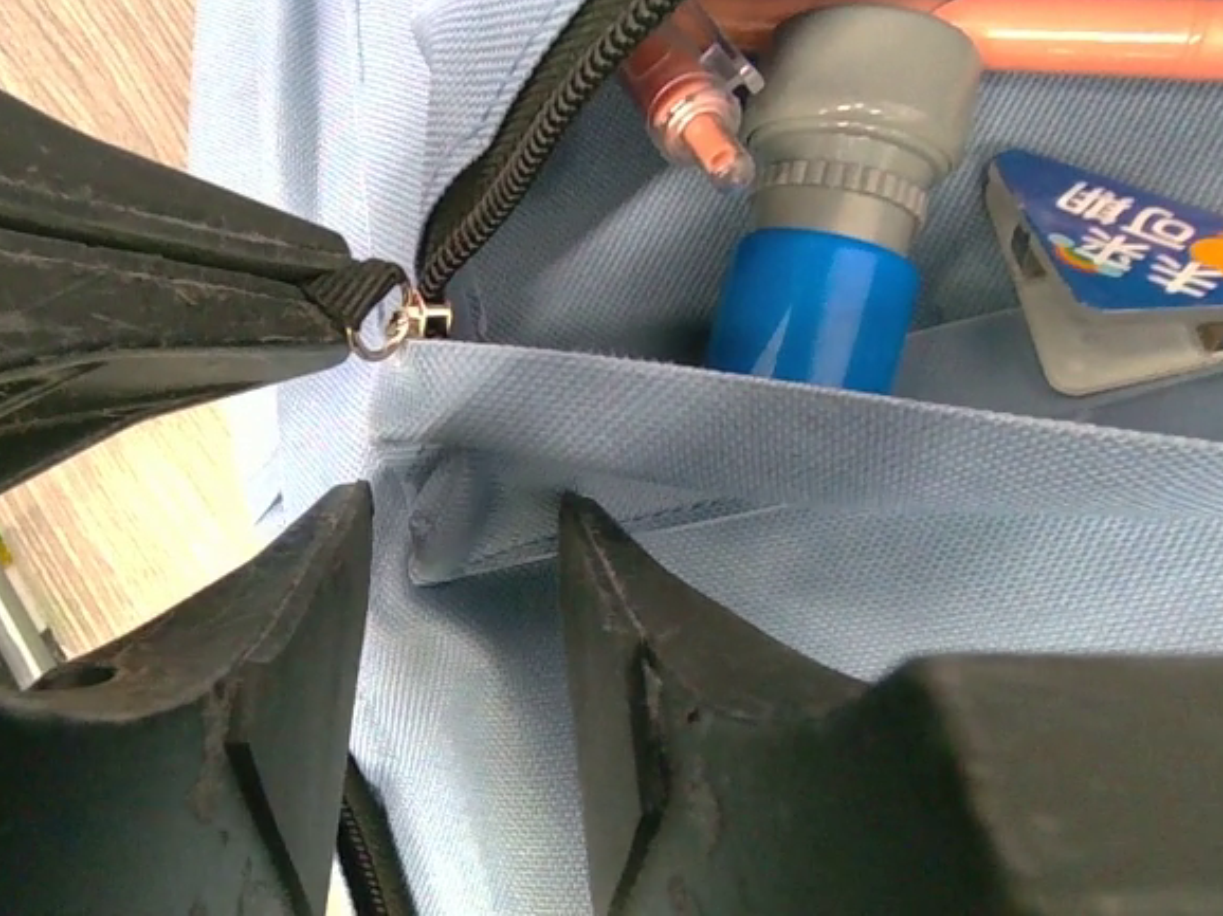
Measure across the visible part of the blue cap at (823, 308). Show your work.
True size ≈ 2.6 cm
Edge pixels: (724, 293), (908, 322)
Size in pixels = √((908 − 724)² + (322 − 293)²) = 186 px
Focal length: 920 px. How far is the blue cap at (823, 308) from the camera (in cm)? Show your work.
Distance = focal length × true size / size in pixels = 920 × 2.6 / 186 = 12.9 cm
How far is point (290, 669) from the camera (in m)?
0.085
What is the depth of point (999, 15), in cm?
12.7
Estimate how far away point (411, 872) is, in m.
0.167
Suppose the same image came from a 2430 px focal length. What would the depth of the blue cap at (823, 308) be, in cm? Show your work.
Distance = focal length × true size / size in pixels = 2430 × 2.6 / 186 = 34.0 cm
